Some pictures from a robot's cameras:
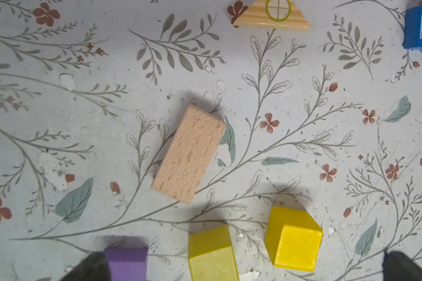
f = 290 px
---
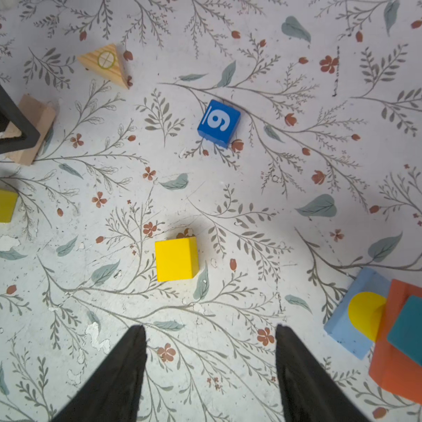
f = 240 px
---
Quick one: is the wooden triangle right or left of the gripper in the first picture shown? right
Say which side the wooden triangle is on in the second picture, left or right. left
